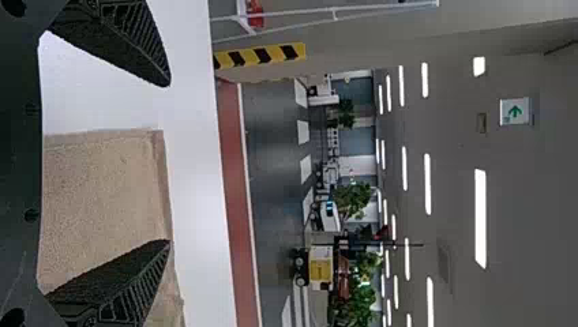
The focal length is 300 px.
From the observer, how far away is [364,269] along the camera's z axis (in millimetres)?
11418

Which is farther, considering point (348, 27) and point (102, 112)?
point (348, 27)

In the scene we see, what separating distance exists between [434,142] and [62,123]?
6.13 m

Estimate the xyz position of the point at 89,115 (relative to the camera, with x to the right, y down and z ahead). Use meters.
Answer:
(-0.186, -0.044, 0.272)

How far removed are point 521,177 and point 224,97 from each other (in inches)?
117.08

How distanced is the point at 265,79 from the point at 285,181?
269.6 centimetres

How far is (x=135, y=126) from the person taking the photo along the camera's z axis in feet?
1.09

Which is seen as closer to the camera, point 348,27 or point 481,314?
point 348,27

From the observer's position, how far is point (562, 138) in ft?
7.51

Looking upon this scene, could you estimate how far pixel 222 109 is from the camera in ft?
8.95

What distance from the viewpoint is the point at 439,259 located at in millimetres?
5561

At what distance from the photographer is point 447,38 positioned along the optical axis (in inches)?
74.61

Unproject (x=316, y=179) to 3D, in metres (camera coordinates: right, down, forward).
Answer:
(0.907, 0.553, 9.666)

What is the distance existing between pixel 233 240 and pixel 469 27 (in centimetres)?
252.4

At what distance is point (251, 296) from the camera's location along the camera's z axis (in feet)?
10.60

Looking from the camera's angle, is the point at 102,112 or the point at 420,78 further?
the point at 420,78

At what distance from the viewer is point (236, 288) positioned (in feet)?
9.48
